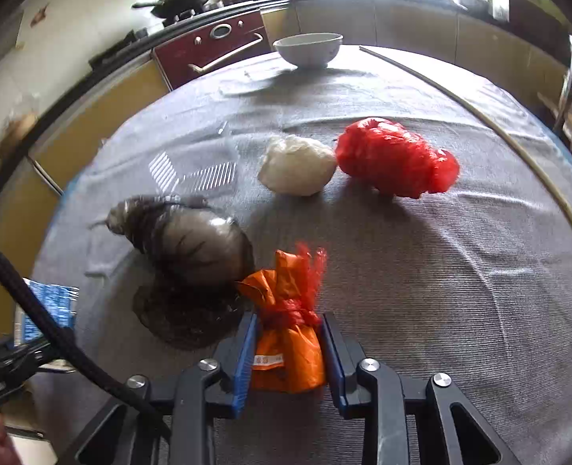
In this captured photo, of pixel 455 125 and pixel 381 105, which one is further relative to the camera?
pixel 381 105

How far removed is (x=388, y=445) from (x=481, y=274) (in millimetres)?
130

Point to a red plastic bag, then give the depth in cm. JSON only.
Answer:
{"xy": [393, 157], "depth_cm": 13.6}

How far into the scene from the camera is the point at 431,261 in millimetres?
132

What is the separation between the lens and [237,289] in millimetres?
136

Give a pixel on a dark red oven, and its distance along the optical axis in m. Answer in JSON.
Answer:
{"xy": [210, 50], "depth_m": 0.635}

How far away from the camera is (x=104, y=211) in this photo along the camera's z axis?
0.809 ft

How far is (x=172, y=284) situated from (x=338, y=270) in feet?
0.336

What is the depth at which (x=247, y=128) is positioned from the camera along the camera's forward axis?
26.1 cm

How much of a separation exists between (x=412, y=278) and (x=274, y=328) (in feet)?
0.279

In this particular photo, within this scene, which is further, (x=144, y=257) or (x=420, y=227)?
(x=144, y=257)

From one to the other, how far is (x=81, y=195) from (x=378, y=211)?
430 mm

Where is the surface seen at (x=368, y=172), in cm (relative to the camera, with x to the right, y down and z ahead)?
(5.4, -4.0, 15.2)

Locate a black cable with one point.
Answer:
(44, 316)

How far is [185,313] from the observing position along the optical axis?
133 mm

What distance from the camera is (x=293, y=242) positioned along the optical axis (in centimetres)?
16.0

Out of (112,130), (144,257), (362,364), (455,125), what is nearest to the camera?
(362,364)

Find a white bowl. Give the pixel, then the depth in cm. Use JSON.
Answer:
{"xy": [307, 48], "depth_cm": 30.1}

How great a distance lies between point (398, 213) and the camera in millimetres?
157

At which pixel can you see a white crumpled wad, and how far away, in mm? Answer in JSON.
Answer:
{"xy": [297, 165], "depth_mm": 154}

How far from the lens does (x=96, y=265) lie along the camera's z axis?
0.197 meters

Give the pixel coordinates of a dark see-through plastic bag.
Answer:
[191,245]

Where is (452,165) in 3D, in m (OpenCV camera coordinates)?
(0.106, -0.045, 0.126)
